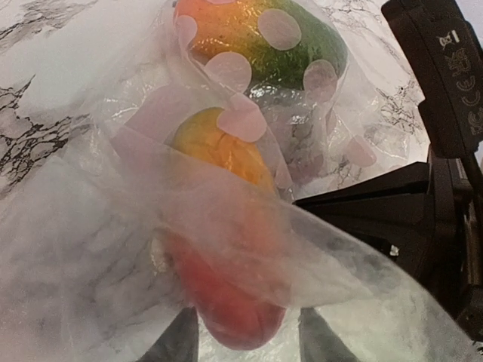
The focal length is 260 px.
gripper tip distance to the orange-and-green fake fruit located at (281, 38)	13.7 centimeters
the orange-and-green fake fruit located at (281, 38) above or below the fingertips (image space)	above
